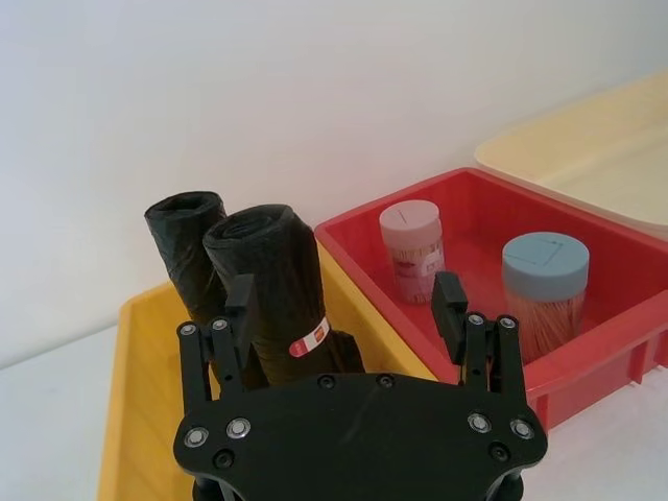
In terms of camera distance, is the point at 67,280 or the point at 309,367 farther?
the point at 67,280

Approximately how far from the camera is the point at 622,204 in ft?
1.471

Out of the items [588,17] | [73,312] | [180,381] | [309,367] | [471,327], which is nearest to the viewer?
[471,327]

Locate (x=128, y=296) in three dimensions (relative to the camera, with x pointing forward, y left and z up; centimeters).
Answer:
(44.9, 22.7, -5.8)

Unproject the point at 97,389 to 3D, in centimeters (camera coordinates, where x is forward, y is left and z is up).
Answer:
(38.3, 22.4, -13.7)

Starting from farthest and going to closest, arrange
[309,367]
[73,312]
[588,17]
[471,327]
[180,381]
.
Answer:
1. [588,17]
2. [73,312]
3. [180,381]
4. [309,367]
5. [471,327]

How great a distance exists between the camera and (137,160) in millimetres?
401

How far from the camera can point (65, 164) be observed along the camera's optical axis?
378 millimetres

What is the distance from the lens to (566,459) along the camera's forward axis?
23.6cm

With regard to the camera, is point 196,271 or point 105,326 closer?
point 196,271

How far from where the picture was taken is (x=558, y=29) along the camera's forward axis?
51.4 cm

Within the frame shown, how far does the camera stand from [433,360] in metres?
0.219

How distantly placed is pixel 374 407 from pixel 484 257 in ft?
1.070

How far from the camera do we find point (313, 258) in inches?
8.44

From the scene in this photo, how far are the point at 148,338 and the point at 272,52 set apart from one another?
296mm

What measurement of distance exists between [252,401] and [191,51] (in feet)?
1.204

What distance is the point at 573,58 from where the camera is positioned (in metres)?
0.543

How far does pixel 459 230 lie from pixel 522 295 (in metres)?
0.185

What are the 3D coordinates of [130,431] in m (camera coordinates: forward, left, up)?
(0.248, 0.124, -0.114)

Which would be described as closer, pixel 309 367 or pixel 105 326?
pixel 309 367

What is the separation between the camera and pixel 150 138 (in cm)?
39.7

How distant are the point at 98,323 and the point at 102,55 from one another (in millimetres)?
272

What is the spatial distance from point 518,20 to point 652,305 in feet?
1.337
